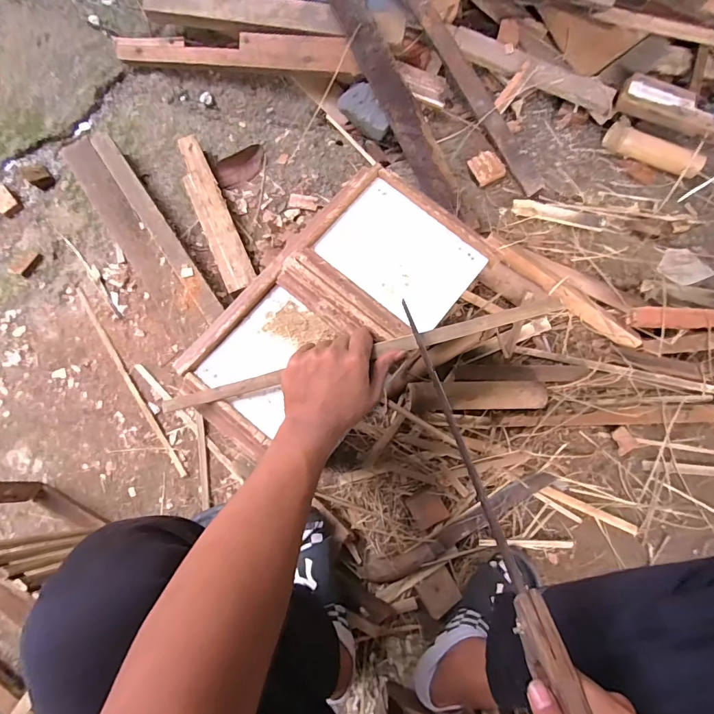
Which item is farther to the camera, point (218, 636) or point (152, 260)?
point (152, 260)

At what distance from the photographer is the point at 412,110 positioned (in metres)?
0.741

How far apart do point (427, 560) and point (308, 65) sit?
3.168 ft

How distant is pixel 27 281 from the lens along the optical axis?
800mm

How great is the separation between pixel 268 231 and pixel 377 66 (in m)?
0.354

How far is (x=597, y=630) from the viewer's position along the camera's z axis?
437 mm

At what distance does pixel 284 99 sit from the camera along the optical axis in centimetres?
89.1

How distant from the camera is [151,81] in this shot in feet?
2.977

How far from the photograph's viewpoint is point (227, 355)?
0.461 m

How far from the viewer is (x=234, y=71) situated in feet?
2.945

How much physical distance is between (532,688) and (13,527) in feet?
2.718

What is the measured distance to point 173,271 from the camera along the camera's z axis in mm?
746

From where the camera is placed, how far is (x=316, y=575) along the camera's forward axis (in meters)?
0.604

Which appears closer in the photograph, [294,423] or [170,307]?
[294,423]

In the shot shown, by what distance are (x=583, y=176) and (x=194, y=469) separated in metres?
0.937

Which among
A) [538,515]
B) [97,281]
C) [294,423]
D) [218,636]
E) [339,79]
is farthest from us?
[339,79]

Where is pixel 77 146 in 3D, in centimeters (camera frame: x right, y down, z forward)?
(-55.2, -41.7, 80.6)

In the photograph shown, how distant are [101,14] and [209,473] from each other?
1084 mm

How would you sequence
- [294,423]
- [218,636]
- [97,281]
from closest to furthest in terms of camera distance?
[218,636]
[294,423]
[97,281]

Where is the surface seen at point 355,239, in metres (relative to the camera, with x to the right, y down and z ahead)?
(-0.001, -0.144, 0.500)

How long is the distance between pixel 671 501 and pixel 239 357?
30.35 inches

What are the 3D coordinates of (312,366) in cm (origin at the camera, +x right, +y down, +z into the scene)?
(-4.5, 0.9, 40.6)

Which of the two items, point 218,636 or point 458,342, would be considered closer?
point 218,636
